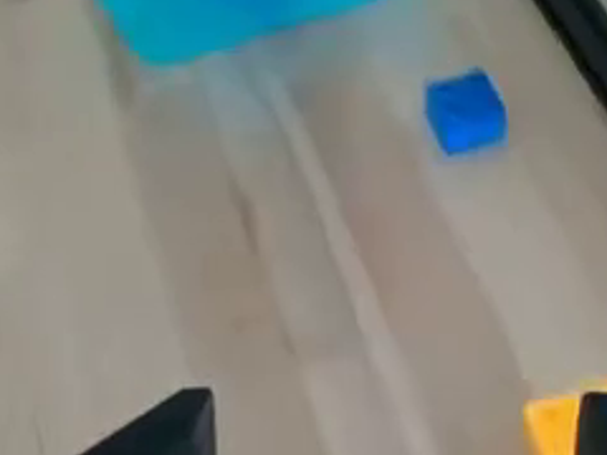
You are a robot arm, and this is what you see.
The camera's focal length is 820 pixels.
> Looking at the gripper camera image, is the blue block located at (464, 102) narrower than 0.02m? Reply YES or NO.
NO
> Vertically in the image, from the yellow block located at (555, 443) to the blue block located at (464, 102): up or down?
up
> Tell me which way the blue block located at (464, 102) should move sideways to be centred in the frame.
left
> answer left or right: which way must the yellow block located at (555, 443) move to be horizontally centred in the image?
left
